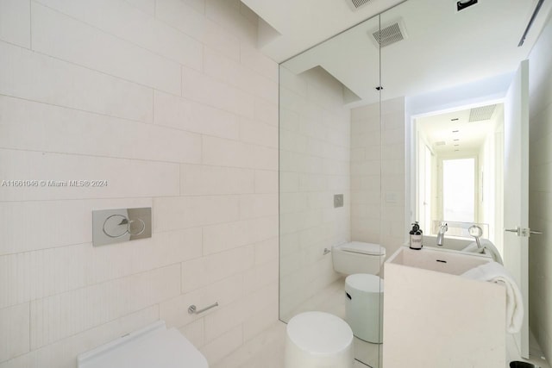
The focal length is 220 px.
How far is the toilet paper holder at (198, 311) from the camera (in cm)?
145.1
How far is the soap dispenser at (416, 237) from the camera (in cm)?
146.3
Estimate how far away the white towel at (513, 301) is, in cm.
98.6
